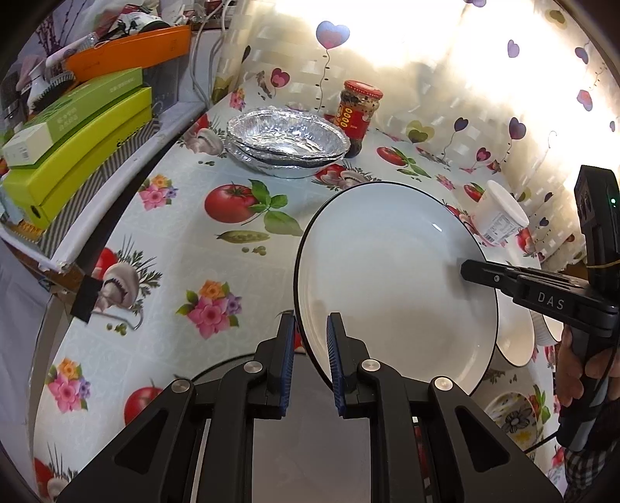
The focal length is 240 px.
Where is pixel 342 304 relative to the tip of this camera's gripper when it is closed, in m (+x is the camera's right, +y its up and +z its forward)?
(0.022, 0.006, 0.022)

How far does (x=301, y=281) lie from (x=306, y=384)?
0.102 meters

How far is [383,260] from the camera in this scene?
0.576 feet

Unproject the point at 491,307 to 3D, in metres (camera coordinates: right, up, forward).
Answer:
(0.152, -0.040, 0.152)

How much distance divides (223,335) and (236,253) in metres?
0.086

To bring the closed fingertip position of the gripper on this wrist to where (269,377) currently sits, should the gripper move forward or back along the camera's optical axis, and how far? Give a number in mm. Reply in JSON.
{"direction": "back", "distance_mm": 58}

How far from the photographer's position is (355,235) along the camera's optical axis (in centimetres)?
17.4

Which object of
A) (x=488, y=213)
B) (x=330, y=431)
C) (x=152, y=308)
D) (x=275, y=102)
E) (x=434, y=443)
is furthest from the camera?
(x=275, y=102)

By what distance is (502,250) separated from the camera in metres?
0.375

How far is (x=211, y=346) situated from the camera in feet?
0.602

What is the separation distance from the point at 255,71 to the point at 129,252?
17.63 inches

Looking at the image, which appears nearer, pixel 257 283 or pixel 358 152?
pixel 257 283

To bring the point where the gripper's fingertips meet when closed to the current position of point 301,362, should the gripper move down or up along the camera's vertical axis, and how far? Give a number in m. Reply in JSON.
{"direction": "down", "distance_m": 0.051}

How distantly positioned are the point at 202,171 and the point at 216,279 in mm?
174

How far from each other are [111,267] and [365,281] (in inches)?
10.03

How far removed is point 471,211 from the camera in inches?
16.57

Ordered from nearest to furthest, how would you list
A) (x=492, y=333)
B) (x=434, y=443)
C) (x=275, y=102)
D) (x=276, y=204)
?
(x=434, y=443)
(x=492, y=333)
(x=276, y=204)
(x=275, y=102)

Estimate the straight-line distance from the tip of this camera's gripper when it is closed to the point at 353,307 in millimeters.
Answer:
39

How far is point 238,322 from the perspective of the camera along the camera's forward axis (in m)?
0.200

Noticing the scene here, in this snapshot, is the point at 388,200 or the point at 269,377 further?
the point at 388,200

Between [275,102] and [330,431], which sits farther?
[275,102]

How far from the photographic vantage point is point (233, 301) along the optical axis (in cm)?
21.0

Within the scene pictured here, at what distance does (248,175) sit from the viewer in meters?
0.310

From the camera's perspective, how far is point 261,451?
138mm

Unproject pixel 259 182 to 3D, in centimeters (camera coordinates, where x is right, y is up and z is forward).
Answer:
(-6.6, 10.4, 30.5)

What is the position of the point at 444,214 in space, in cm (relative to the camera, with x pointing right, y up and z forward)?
(12.0, 4.0, 18.4)
